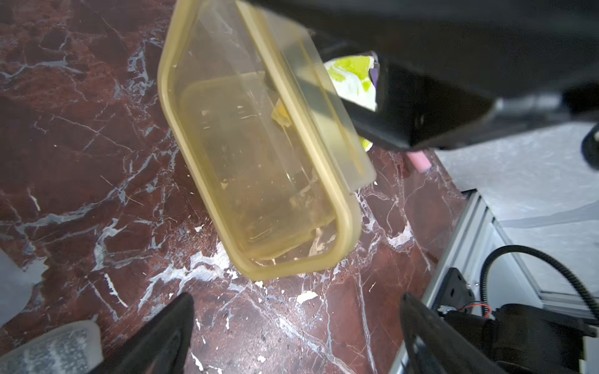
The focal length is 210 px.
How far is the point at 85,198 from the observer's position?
0.187m

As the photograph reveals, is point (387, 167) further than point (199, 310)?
Yes

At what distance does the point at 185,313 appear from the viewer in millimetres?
89

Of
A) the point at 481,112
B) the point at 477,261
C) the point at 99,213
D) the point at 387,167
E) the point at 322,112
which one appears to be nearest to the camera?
the point at 481,112

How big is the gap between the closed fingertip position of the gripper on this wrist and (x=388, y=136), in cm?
8.6

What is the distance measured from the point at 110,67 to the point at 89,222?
0.501 ft

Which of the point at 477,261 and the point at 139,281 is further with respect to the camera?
the point at 477,261

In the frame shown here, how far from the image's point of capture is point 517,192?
0.442m

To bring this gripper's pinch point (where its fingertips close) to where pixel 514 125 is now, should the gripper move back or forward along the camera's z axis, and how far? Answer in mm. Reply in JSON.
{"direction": "back", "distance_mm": 38}

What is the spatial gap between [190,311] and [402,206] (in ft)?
1.179

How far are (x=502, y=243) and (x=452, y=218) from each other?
176 millimetres

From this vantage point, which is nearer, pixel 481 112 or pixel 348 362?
pixel 481 112

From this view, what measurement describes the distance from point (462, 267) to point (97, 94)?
59.1 centimetres

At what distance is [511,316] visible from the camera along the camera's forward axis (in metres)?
0.247

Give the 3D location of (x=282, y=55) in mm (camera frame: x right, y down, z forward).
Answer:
(-7, -58, 99)

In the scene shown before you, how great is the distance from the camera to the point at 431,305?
1.102ft

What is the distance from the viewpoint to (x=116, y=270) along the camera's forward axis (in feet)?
0.605

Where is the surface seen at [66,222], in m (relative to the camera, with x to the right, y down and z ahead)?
(-0.197, 0.029, 0.178)

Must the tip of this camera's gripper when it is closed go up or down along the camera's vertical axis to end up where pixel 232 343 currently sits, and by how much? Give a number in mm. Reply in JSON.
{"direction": "down", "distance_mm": 98}

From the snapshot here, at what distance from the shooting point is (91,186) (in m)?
0.191

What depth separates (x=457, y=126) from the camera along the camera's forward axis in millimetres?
70

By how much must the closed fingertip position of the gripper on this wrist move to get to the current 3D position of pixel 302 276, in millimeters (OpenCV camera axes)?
(6, 54, 163)

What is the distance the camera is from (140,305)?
18.6 centimetres

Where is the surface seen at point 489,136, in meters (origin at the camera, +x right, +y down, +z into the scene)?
(0.063, -0.015, 0.069)

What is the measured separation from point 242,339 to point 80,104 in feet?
0.882

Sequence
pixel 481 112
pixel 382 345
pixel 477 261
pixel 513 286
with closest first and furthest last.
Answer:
pixel 481 112 → pixel 382 345 → pixel 477 261 → pixel 513 286
